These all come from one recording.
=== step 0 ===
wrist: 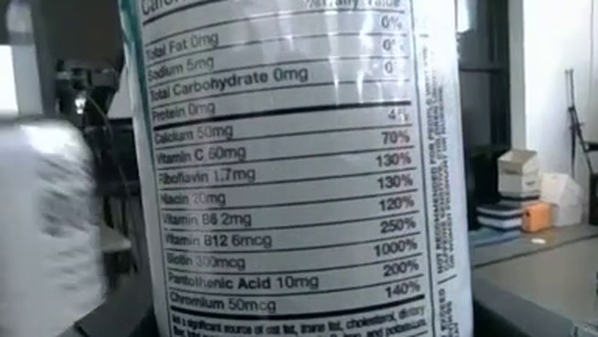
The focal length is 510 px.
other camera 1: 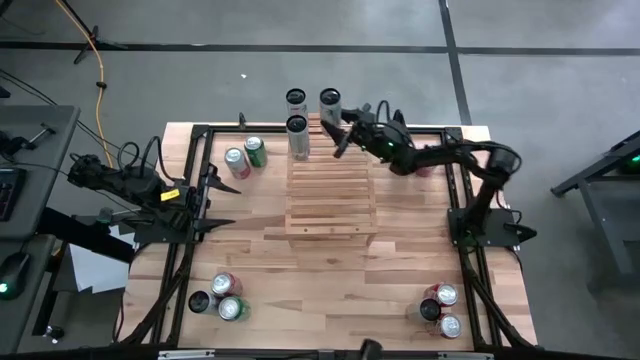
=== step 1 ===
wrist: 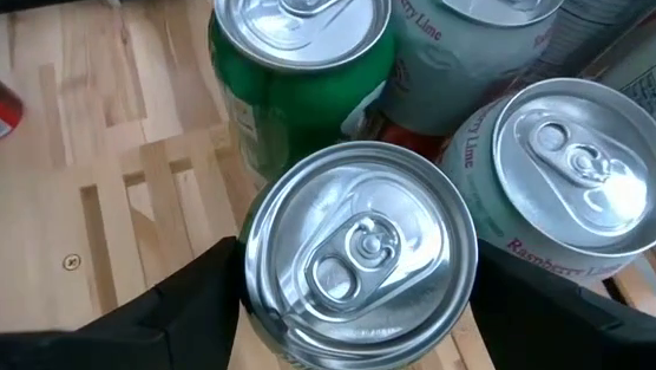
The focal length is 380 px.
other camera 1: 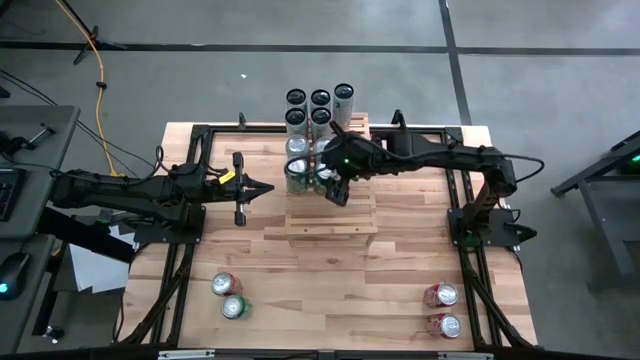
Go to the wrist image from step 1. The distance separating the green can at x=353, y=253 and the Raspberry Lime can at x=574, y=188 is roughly 0.06m.
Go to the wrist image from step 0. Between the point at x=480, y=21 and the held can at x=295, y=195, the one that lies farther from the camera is the point at x=480, y=21.
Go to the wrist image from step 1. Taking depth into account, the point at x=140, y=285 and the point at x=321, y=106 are 0.15m apart.
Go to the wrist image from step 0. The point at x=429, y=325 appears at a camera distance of 0.07m.
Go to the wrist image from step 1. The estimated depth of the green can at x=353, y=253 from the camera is 0.09m.
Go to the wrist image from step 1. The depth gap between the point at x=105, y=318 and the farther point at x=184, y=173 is 0.16m.
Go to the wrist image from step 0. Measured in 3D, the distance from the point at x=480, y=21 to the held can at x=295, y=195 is 5.39m.
